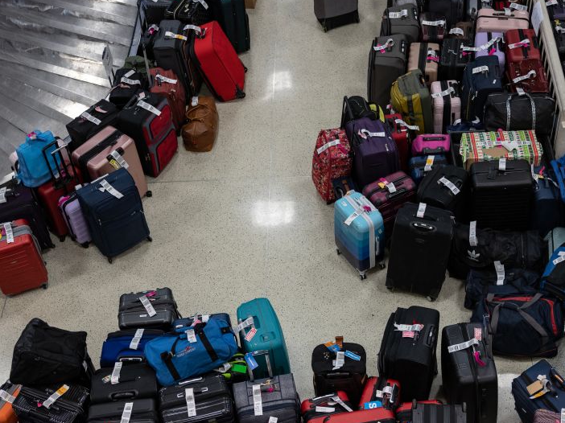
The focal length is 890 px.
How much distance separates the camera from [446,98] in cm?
771

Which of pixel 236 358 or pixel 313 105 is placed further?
pixel 313 105

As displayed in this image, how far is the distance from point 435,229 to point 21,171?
3406mm

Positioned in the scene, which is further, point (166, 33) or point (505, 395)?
point (166, 33)

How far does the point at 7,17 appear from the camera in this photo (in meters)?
9.56

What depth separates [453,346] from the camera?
19.5ft

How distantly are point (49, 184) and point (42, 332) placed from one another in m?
1.72

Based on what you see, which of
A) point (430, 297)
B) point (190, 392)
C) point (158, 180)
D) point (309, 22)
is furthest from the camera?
point (309, 22)

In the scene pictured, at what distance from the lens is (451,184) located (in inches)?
270

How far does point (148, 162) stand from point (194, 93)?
118cm

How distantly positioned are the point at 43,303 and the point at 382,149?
3.03 metres

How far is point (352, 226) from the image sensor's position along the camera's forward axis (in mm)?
6878

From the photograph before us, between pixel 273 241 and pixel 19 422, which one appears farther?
pixel 273 241

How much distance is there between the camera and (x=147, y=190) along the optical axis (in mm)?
8046

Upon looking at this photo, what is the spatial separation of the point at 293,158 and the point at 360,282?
166 centimetres

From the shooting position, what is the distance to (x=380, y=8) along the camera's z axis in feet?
33.0

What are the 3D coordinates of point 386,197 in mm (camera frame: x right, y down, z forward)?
(820, -110, 7005)

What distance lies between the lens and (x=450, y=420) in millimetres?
5465

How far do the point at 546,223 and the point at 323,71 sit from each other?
3.23m

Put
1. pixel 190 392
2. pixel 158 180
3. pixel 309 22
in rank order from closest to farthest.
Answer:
pixel 190 392 → pixel 158 180 → pixel 309 22

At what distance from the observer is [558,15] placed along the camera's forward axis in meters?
8.69

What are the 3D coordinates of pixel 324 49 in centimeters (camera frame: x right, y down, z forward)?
(45, -173, 952)

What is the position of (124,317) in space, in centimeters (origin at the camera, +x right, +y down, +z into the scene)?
(-113, 76, 637)
